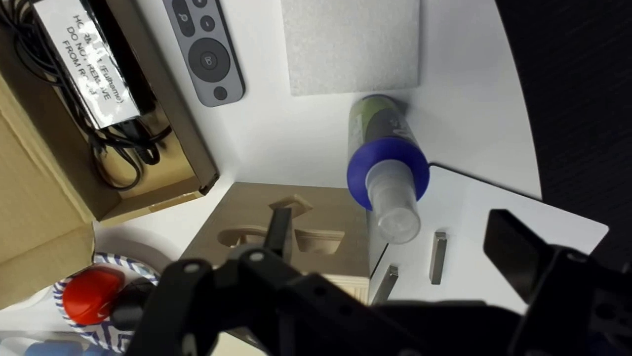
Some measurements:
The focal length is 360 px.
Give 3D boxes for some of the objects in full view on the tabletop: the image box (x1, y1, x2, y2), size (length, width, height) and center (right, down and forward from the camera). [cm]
blue spray bottle: [347, 95, 430, 244], [4.7, 3.8, 19.0], [4.6, -2.5, 25.7] cm

